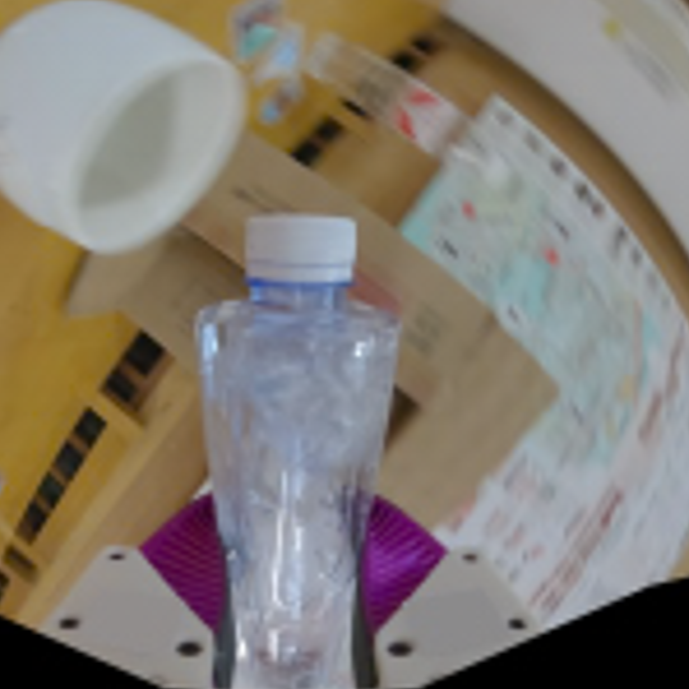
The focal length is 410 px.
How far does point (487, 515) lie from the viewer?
58.1 cm

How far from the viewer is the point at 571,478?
60.7cm

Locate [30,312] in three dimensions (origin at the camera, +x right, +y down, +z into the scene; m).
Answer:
(-0.234, -0.024, 0.236)

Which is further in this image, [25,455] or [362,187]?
[362,187]

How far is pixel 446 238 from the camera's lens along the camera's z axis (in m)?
0.586

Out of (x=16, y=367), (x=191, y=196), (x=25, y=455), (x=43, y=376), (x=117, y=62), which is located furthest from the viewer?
(x=25, y=455)

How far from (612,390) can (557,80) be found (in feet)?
1.892

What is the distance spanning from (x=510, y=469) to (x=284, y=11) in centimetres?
66.1

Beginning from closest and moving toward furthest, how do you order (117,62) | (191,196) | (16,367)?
(117,62) → (191,196) → (16,367)

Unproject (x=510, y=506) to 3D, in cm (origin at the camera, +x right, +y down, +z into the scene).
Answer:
(28.1, 26.3, 58.8)

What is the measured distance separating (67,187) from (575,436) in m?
0.743

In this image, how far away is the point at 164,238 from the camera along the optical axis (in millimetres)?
357

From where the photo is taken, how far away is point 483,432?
1.225 feet

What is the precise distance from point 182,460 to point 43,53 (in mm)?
542

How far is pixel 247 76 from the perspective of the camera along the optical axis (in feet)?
0.927

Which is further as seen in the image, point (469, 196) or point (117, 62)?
point (469, 196)

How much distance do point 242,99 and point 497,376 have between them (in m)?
0.346

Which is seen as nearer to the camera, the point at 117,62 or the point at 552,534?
the point at 117,62

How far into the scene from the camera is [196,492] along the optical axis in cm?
52.1

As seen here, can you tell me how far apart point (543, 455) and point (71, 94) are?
28.00 inches

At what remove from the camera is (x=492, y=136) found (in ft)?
1.981

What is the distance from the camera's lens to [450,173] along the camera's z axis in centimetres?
59.1

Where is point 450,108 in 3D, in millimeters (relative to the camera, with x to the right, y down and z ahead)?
(113, -231, 343)
